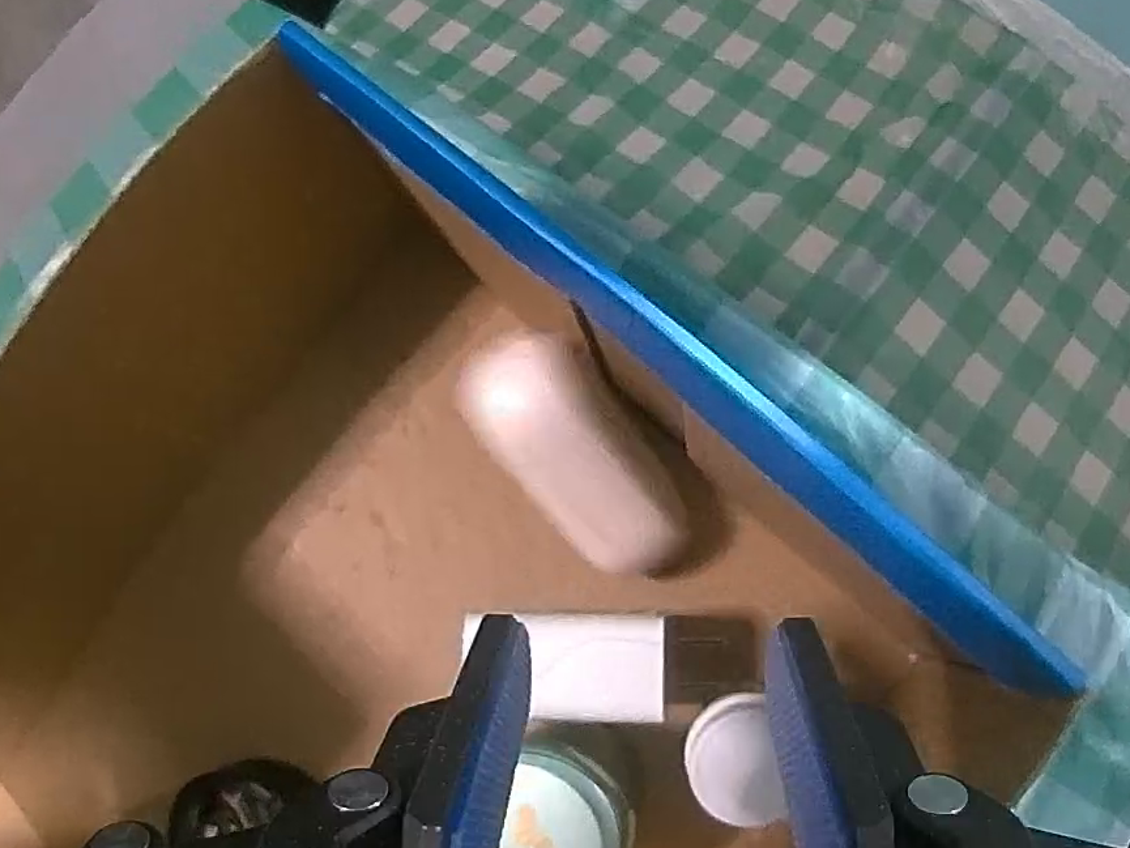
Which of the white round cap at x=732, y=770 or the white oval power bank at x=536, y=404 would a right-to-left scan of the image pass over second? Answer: The white oval power bank
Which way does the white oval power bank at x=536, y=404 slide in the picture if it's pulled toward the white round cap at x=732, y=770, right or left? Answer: Right
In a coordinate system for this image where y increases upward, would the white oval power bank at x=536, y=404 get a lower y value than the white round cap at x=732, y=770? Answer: No
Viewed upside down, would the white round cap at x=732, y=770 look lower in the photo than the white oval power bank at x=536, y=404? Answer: No
